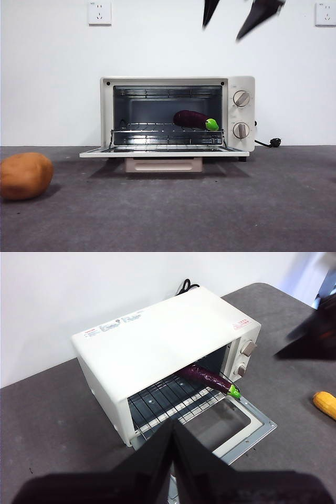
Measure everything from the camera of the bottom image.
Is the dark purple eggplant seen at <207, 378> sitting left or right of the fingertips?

right

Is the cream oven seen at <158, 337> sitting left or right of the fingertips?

left

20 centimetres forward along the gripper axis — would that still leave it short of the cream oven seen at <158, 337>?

yes

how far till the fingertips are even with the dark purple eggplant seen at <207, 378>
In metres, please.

around 0.409 metres

